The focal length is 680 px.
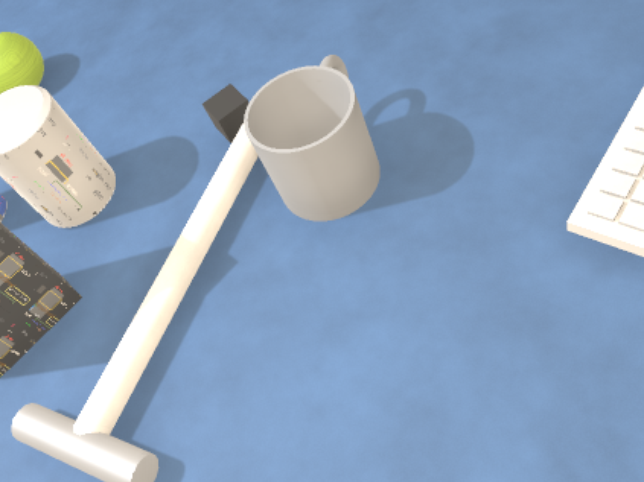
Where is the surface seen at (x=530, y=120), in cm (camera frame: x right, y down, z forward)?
(15.6, -9.1, 51.9)

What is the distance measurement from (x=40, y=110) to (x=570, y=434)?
432mm

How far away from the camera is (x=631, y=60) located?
523mm

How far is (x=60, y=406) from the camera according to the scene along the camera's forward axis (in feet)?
1.630

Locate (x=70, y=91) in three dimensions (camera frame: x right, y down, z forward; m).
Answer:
(-0.268, -0.159, 0.708)

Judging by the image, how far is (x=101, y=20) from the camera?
2.519 ft

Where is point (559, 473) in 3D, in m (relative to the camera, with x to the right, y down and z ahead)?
(0.129, 0.127, 0.384)

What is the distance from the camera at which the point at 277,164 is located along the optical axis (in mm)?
472

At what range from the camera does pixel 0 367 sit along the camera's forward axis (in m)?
0.521

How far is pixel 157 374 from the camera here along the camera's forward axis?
1.603 feet

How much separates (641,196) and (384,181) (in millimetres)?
177

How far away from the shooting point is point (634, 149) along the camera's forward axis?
1.512 ft

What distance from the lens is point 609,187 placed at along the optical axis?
1.478ft

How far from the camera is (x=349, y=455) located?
1.379 ft
